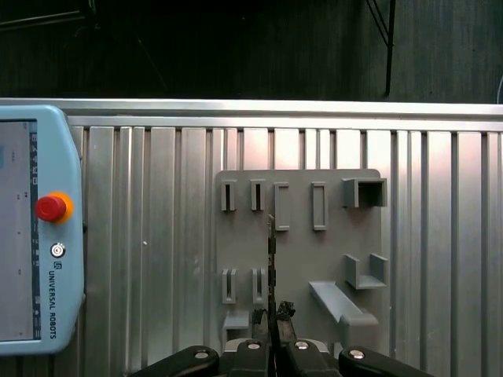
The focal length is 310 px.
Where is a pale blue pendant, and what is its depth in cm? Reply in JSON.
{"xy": [39, 259], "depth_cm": 36.0}
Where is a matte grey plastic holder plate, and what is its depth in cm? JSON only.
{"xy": [302, 264], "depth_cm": 38.9}
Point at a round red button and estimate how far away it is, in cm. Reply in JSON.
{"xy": [49, 208], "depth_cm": 34.2}
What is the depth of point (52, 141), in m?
0.36
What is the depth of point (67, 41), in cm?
122.1
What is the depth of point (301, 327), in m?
0.39
